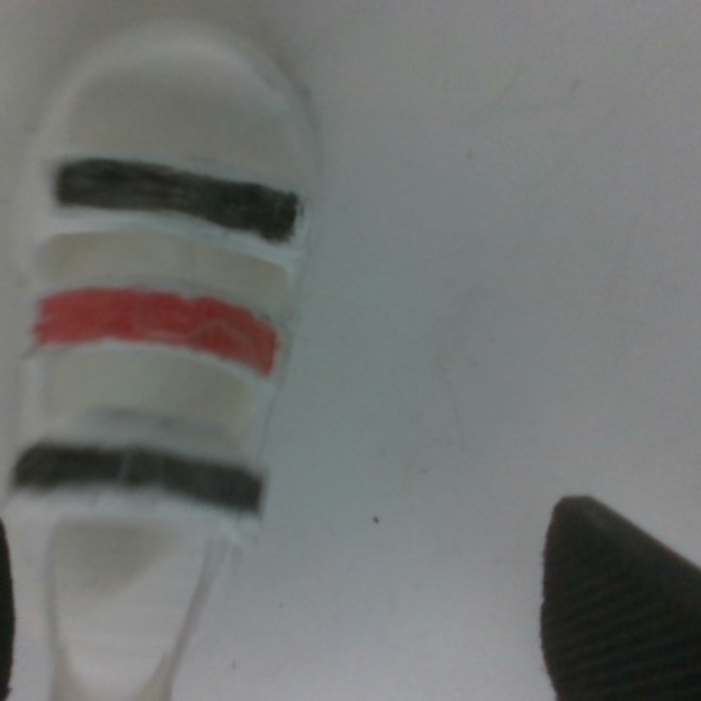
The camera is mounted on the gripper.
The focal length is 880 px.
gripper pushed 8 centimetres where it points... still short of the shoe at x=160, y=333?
no
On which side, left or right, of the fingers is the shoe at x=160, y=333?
left
